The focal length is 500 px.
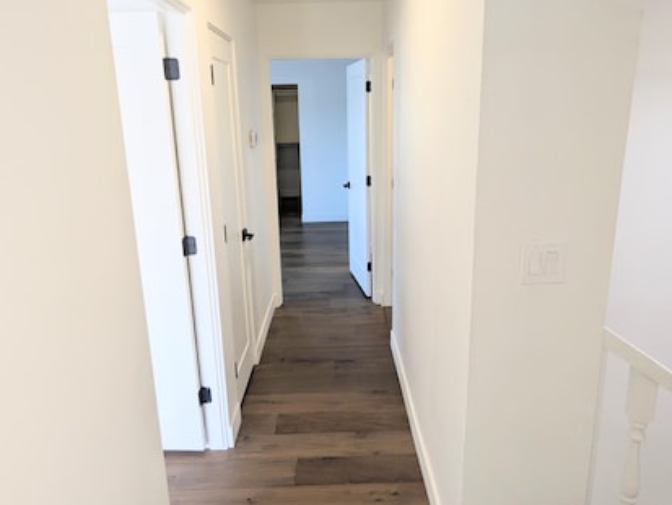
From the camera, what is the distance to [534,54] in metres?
1.25

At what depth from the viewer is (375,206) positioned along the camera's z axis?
4155mm

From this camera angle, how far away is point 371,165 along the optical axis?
4.12 meters

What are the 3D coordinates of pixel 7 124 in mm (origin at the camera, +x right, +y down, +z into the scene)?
(-548, -214, 835)

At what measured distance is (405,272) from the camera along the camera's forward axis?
288 cm

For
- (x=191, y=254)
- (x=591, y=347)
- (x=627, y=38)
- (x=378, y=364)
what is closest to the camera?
(x=627, y=38)

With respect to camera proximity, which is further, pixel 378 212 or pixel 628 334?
pixel 378 212

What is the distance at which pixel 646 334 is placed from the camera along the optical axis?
8.39 feet

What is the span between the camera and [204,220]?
220 cm

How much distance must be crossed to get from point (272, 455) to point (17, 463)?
5.79 feet

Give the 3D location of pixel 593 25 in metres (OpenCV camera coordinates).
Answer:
(0.64, -0.56, 1.23)

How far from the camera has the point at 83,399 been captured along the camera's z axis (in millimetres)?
1093

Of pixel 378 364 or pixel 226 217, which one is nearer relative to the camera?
pixel 226 217

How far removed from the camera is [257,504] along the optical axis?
219 cm

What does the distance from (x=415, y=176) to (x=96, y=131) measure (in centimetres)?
157

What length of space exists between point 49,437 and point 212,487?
1.51 m

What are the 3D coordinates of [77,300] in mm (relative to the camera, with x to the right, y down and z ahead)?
(-548, 101, 1068)

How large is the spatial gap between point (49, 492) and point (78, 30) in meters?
0.94

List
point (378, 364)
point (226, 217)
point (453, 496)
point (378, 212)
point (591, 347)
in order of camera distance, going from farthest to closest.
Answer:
point (378, 212)
point (378, 364)
point (226, 217)
point (453, 496)
point (591, 347)

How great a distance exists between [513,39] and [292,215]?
273 inches

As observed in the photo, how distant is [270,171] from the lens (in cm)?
413

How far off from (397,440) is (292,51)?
2.87 m
